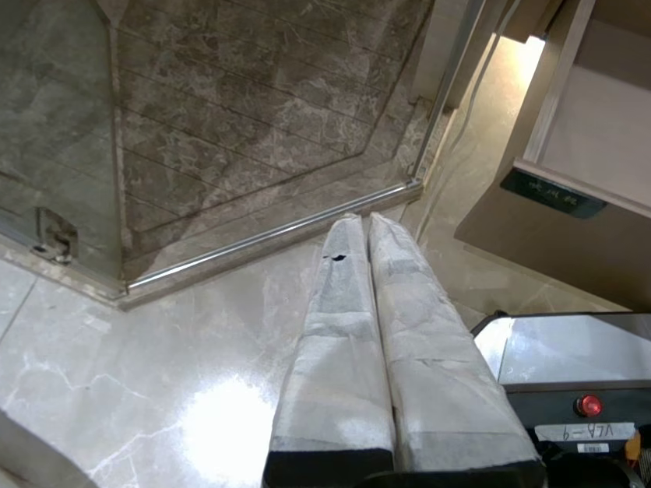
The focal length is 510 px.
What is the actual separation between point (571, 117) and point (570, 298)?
1.114ft

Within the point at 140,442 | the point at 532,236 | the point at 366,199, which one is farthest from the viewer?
the point at 366,199

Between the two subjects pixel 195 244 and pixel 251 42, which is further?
pixel 251 42

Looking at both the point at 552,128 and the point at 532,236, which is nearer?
the point at 532,236

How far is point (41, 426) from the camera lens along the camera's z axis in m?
0.798

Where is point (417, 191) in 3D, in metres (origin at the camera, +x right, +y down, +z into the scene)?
(0.164, -0.092, 0.928)

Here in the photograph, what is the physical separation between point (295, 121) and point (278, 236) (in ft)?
0.767

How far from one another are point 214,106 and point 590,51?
630 mm

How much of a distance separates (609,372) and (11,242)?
71.4 centimetres

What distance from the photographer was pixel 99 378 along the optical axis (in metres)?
0.824

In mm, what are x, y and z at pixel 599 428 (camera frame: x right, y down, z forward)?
(322, 218, 601)

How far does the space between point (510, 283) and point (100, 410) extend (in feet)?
2.359

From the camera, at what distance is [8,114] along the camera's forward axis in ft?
2.301

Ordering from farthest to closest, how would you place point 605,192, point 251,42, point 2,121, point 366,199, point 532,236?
1. point 251,42
2. point 366,199
3. point 2,121
4. point 532,236
5. point 605,192

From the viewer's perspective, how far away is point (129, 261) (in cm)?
85.8

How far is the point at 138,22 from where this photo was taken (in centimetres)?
102.3

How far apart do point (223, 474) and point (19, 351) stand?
15.64 inches

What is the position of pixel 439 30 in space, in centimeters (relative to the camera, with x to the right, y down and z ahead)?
(17.4, -32.7, 79.7)

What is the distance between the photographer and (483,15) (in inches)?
29.63

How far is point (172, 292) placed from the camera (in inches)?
34.28

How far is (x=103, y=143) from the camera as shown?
36.58 inches

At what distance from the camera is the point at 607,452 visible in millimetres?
601

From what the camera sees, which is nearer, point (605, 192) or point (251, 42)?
point (605, 192)
